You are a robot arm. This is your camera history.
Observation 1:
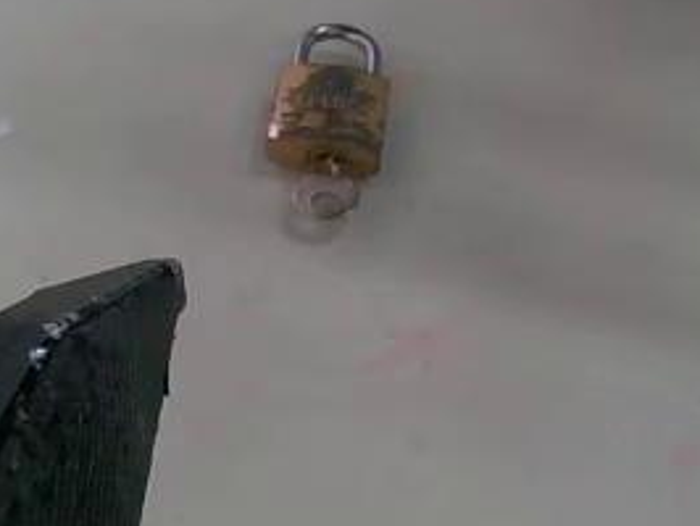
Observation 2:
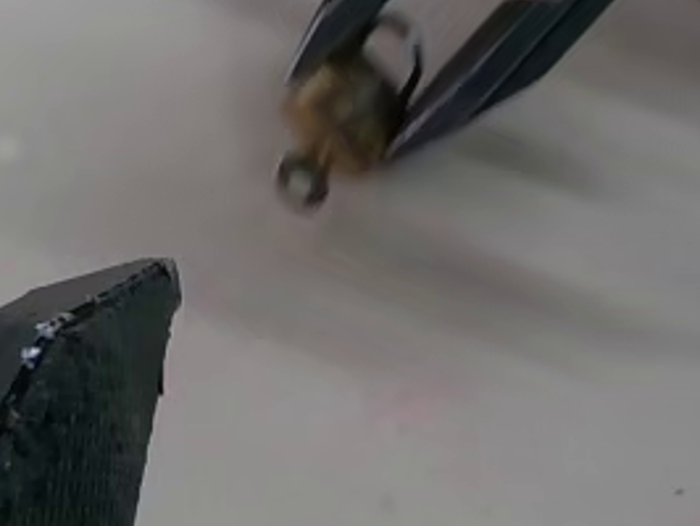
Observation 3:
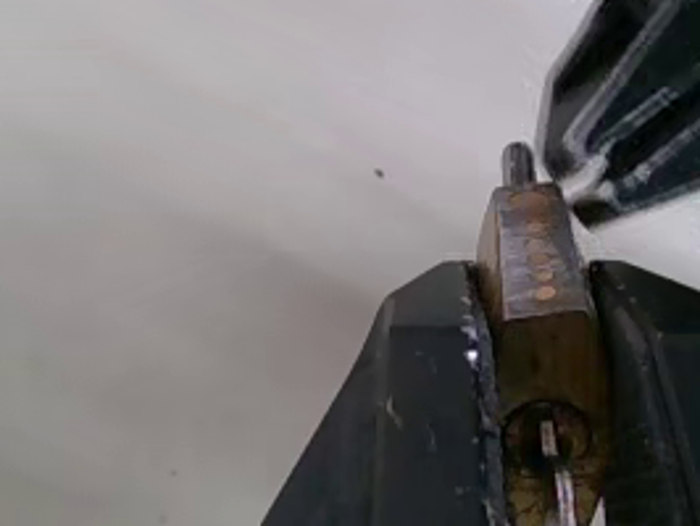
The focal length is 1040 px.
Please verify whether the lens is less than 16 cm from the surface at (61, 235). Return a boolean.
false
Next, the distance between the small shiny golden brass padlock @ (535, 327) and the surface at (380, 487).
The straight-line distance between the small shiny golden brass padlock @ (535, 327) and the surface at (380, 487) is 2.8 cm.
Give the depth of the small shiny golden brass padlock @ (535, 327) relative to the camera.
The small shiny golden brass padlock @ (535, 327) is at a depth of 8.8 cm.
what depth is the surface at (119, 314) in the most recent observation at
Measured from the camera, the surface at (119, 314) in the most recent observation is 20.6 cm away.
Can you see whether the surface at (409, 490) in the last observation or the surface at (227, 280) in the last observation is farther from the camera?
Of the two, the surface at (409, 490) in the last observation and the surface at (227, 280) in the last observation, the farther is the surface at (227, 280) in the last observation.
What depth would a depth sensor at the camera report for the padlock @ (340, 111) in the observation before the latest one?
Along the camera's viewing axis, the padlock @ (340, 111) in the observation before the latest one is 21.3 cm out.
